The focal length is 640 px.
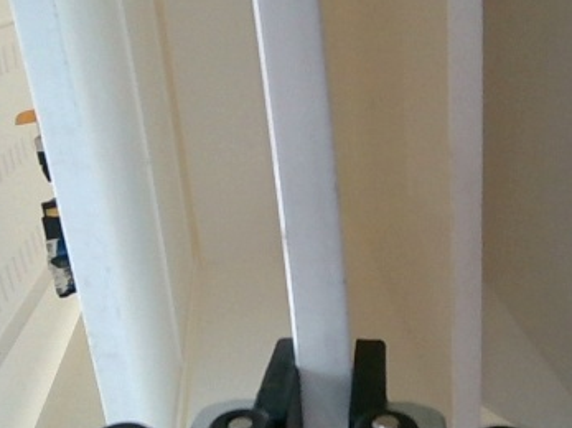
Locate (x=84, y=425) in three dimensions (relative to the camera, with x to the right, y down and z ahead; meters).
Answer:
(-0.096, 0.102, 0.333)

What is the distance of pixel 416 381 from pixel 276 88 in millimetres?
249

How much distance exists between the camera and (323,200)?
13.1 cm

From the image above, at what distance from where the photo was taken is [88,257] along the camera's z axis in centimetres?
22.2

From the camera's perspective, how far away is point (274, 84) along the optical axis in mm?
123

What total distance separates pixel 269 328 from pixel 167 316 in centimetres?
12.2

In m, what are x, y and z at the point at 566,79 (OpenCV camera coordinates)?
(0.126, -0.060, 0.270)

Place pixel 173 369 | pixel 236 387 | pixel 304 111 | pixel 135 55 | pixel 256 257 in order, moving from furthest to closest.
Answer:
pixel 256 257 > pixel 236 387 > pixel 173 369 > pixel 135 55 > pixel 304 111

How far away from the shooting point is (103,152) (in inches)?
8.66

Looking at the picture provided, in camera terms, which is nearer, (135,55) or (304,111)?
(304,111)

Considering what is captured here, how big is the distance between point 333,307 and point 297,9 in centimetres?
6.2

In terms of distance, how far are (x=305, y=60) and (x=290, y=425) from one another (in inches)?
2.98

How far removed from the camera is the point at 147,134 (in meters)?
0.290

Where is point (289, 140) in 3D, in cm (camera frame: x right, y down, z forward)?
(0.1, -1.5, 12.7)

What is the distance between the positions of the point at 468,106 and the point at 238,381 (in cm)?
20.4

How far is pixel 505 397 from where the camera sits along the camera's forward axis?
1.034ft

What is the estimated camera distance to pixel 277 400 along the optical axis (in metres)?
0.138

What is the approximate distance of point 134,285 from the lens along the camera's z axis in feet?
0.807

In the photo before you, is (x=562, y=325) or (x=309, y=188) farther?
(x=562, y=325)

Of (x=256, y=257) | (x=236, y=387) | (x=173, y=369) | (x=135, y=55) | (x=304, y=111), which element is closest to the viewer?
(x=304, y=111)

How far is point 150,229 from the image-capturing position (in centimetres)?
27.0

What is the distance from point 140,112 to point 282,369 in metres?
0.161

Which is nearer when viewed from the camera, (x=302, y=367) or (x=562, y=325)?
(x=302, y=367)
